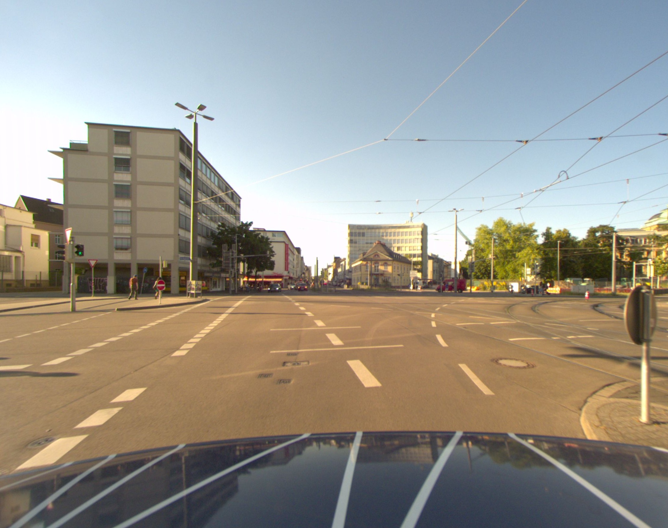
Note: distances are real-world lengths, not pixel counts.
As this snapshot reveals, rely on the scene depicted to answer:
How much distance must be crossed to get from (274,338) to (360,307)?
32.3ft

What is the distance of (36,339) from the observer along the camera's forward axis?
364 inches

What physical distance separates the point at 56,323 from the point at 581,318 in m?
21.9

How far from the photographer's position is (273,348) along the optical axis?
7.42m

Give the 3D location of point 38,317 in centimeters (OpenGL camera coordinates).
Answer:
(-1274, -237, -1400)

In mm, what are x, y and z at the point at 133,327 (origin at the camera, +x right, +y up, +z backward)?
(-7017, -2290, -11063)

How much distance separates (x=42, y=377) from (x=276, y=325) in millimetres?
6167

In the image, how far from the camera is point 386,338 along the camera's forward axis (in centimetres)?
838

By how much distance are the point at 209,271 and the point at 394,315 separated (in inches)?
1376

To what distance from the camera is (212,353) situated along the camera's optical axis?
6.99m

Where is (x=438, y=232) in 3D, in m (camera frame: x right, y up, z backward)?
(7.64, 2.25, -20.74)

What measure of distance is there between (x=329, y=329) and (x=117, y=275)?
38568 millimetres

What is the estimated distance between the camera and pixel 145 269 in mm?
34604

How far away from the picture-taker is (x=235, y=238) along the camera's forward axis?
46.0m

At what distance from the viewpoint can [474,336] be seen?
28.3ft

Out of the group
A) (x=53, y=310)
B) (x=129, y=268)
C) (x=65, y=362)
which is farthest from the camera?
(x=129, y=268)

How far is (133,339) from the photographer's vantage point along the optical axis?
892cm

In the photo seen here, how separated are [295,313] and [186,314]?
16.7 ft

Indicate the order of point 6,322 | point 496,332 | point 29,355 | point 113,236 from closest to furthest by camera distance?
point 29,355 < point 496,332 < point 6,322 < point 113,236

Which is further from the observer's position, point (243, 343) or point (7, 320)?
point (7, 320)

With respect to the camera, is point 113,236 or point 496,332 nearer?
point 496,332

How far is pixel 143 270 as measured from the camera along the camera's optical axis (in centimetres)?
3909

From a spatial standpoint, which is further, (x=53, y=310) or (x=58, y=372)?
(x=53, y=310)
